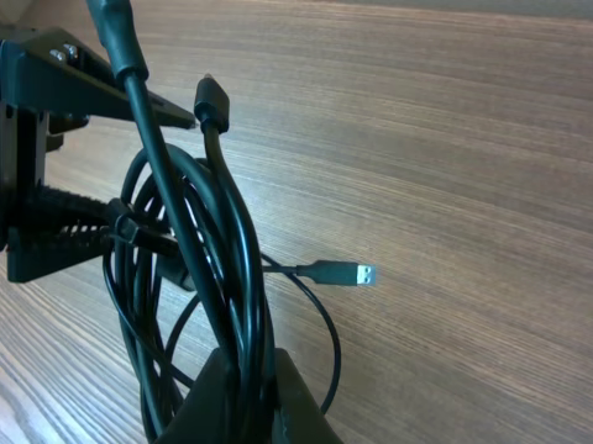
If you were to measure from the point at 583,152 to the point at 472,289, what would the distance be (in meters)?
0.17

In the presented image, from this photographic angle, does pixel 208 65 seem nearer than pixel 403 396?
No

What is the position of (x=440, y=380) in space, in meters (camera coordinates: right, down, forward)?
(0.117, 0.130, 0.342)

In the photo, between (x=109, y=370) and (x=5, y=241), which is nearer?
(x=5, y=241)

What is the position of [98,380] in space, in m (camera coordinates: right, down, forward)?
(-0.212, 0.170, 0.406)

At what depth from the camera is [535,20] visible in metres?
0.46

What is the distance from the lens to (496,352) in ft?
1.12

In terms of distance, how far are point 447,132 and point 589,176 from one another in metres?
0.13

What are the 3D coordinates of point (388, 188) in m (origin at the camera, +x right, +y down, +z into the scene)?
(0.092, -0.035, 0.420)

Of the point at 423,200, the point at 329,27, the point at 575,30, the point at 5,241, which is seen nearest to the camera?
the point at 5,241

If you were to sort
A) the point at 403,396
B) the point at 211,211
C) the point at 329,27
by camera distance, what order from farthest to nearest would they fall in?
1. the point at 329,27
2. the point at 403,396
3. the point at 211,211

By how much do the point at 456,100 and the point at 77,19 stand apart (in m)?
0.67

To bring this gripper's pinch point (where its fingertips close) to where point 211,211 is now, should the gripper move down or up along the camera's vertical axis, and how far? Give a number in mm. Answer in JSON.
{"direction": "up", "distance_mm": 37}

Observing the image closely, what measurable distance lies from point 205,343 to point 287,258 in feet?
0.39

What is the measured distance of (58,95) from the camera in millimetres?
145

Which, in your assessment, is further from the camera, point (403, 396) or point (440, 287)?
point (440, 287)

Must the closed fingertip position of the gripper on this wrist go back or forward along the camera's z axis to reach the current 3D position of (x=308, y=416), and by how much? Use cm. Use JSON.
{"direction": "back", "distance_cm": 3.1}

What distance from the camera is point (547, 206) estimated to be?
37.9 centimetres

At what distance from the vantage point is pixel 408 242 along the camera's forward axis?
0.39m

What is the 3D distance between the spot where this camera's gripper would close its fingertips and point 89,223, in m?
0.16

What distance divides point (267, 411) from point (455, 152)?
385mm

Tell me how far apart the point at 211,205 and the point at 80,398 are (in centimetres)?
41.4

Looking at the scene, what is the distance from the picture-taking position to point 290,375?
0.253 ft

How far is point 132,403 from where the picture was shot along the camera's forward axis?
38.8cm

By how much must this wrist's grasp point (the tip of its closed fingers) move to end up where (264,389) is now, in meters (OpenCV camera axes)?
(0.003, 0.004, -0.003)

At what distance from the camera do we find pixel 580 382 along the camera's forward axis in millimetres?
323

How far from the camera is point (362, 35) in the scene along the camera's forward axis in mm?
510
